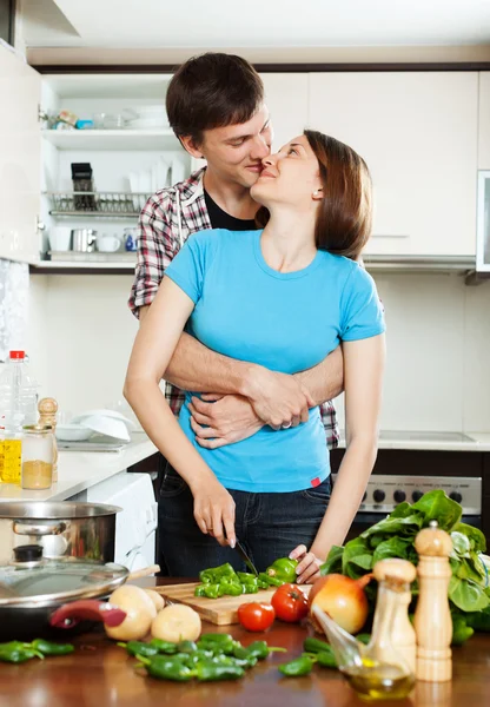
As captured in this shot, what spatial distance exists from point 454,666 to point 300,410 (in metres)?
0.70

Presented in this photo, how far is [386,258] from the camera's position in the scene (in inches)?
135

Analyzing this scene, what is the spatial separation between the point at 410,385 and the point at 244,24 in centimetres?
159

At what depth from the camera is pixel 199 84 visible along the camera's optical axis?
1.75 meters

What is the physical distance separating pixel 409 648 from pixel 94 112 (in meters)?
3.28

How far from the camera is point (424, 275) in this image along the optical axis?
381 centimetres

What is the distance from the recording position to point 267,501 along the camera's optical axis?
63.5 inches

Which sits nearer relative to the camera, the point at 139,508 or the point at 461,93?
the point at 139,508

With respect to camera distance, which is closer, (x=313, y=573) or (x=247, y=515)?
(x=313, y=573)

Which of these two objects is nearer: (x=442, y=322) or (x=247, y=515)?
(x=247, y=515)

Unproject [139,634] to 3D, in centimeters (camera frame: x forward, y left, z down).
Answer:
(102, 12, 31)

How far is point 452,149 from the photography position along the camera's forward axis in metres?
3.43

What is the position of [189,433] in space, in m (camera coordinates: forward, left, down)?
(1.66, 0.10, 0.14)

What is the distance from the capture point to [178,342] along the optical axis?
1646mm

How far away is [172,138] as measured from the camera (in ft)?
11.8

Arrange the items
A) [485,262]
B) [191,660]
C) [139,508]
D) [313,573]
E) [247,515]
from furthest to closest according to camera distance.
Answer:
[485,262] → [139,508] → [247,515] → [313,573] → [191,660]

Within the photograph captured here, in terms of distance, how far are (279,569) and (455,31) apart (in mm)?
2629

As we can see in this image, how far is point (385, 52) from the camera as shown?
3.65 metres

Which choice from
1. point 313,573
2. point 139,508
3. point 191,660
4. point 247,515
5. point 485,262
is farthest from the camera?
point 485,262

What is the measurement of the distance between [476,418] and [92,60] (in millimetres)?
2181

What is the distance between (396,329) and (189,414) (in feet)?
7.43

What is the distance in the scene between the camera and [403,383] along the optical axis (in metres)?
3.82

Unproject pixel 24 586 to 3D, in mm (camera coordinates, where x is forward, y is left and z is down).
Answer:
(1002, 242, 255)
